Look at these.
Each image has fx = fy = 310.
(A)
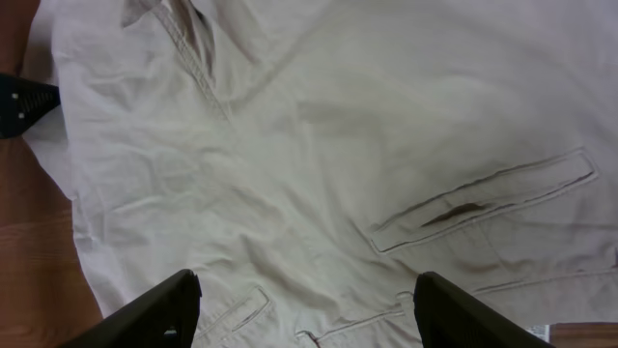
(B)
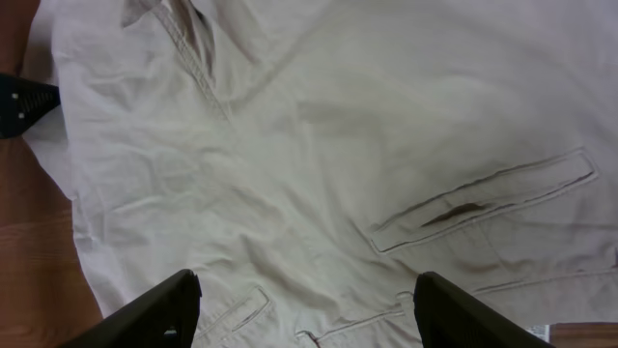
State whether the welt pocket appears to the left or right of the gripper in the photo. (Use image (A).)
Right.

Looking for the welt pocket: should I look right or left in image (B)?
Right.

